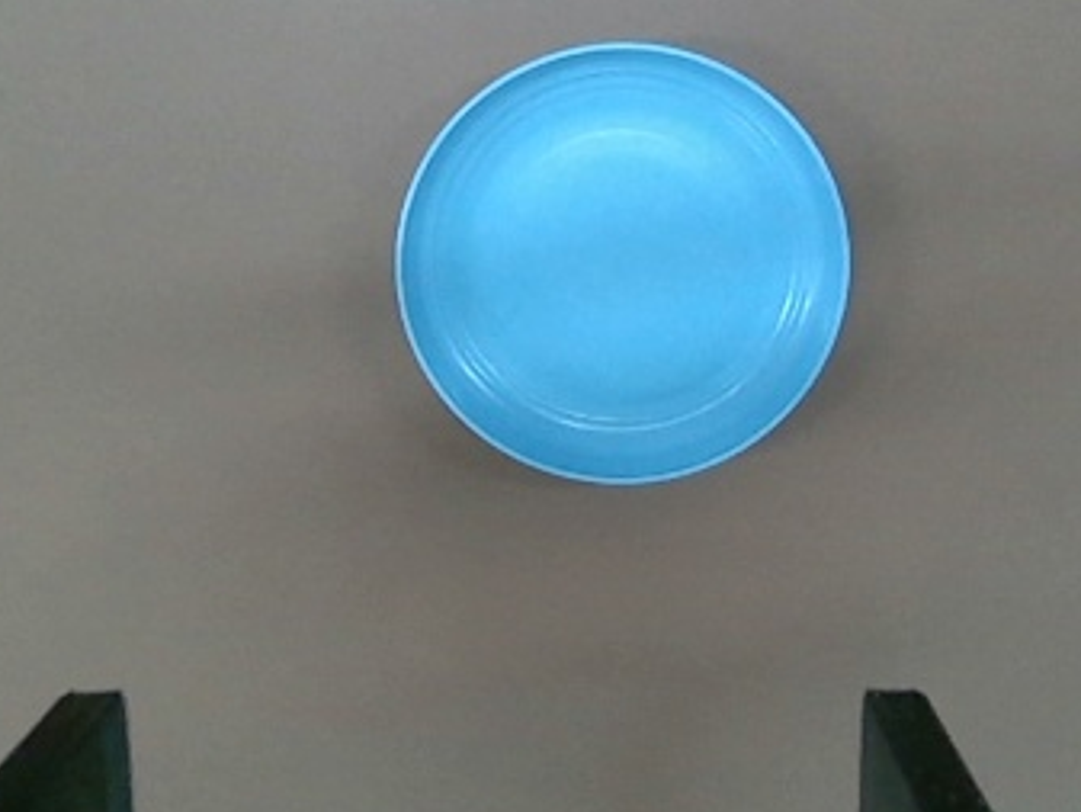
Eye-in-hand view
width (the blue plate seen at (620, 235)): 195 mm
